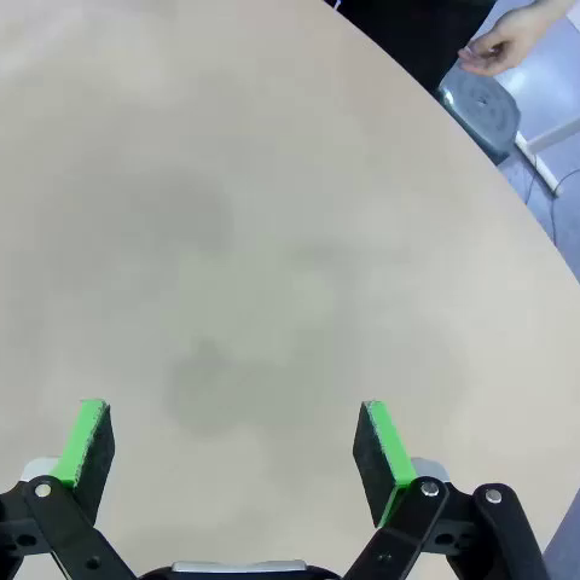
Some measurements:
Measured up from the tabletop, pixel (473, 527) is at 186mm.
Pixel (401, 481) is 172mm above the tabletop.
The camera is 259mm above the tabletop.
